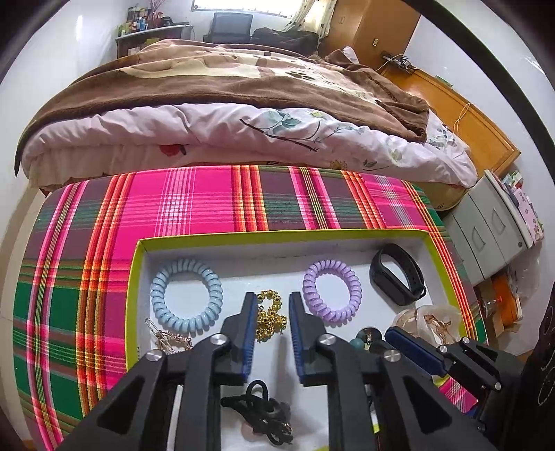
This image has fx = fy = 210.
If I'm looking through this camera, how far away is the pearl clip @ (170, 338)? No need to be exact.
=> 12 cm.
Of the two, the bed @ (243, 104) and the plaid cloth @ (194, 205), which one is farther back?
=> The bed.
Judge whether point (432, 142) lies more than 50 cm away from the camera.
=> Yep.
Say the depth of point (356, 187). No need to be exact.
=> 26 cm.
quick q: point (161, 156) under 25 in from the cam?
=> Yep.
